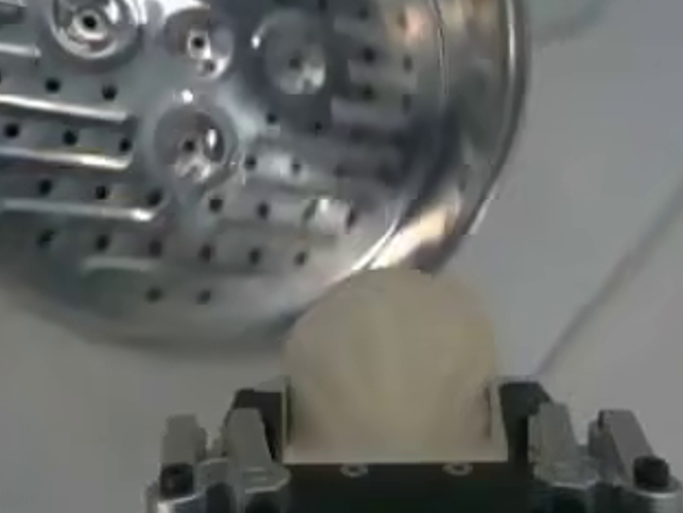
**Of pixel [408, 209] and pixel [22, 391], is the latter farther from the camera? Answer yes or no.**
Yes

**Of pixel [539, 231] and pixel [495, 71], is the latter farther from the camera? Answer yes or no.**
No

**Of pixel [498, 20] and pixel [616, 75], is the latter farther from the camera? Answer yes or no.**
Yes

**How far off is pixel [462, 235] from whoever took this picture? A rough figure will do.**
33 centimeters

